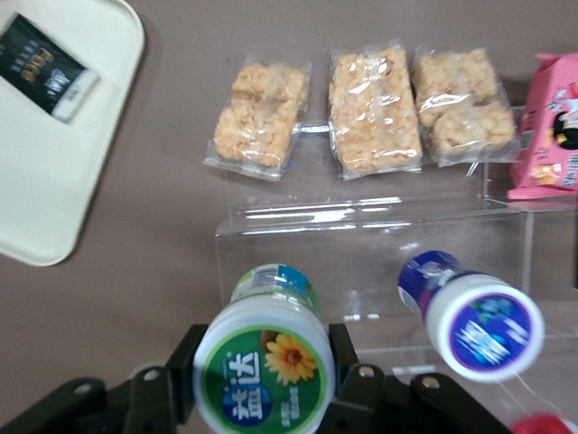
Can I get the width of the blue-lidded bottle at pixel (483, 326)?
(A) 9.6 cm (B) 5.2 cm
B
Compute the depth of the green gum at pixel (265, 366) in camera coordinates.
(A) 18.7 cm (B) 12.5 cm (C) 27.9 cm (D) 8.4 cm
B
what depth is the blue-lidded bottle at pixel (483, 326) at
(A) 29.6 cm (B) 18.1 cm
B
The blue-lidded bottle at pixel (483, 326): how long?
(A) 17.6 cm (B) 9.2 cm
B
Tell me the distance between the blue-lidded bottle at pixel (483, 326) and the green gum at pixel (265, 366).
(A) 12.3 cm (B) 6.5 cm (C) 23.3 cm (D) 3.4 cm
A
